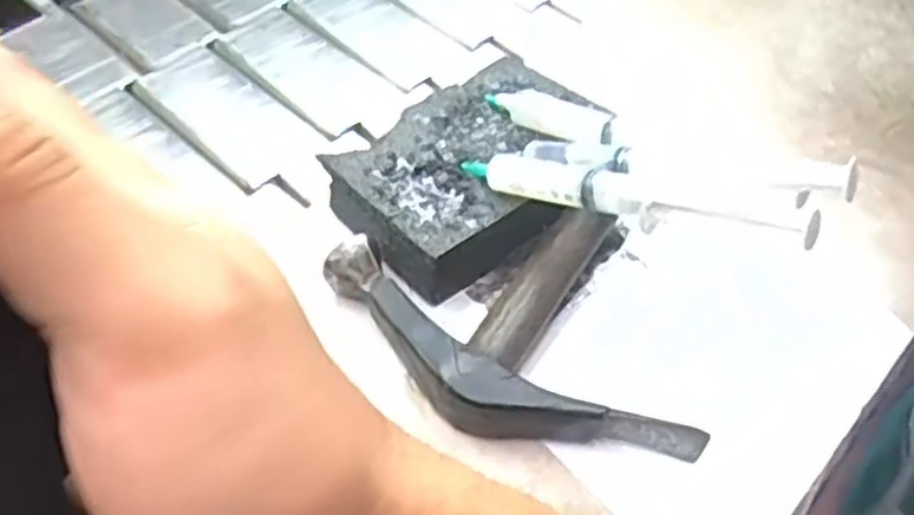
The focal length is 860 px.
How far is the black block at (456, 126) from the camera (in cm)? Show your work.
Opposite edges: (350, 230), (592, 101)
True size ~ 13.1 cm
Size in pixels = sqrt((592 - 350)**2 + (230 - 101)**2) = 274 px
Distance = focal length * true size / size in pixels = 860 * 13.1 / 274 = 41.1 cm
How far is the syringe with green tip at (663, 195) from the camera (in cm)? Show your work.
Opposite edges: (463, 166), (820, 230)
True size ~ 14.8 cm
Size in pixels = sqrt((820 - 463)**2 + (230 - 166)**2) = 363 px
Distance = focal length * true size / size in pixels = 860 * 14.8 / 363 = 35.1 cm
